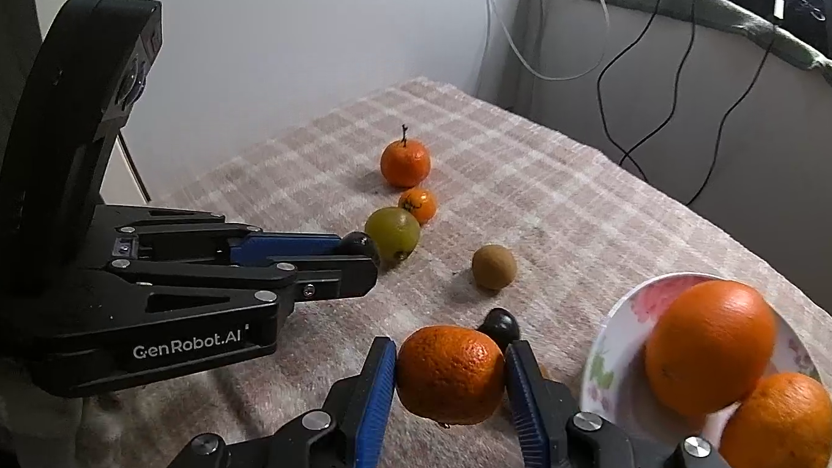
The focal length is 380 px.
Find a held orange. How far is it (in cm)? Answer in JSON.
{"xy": [450, 373], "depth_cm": 11.1}
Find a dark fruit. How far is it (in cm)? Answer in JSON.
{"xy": [361, 242], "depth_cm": 17.3}
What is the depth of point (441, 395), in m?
0.110
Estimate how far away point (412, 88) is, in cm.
40.9
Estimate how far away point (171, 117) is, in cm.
25.9
